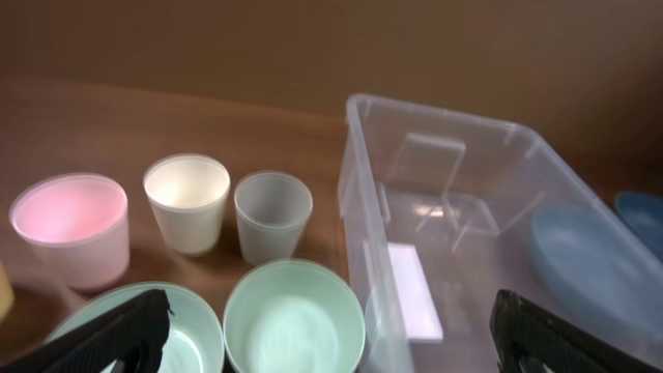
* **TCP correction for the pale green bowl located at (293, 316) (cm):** left: 4; down: 19
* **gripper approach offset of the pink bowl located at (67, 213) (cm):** 19
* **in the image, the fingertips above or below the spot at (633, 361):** above
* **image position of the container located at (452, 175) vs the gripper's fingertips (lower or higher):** higher
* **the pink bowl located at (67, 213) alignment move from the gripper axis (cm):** left: 24; down: 8
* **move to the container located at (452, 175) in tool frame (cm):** right: 18; down: 13; forward: 39
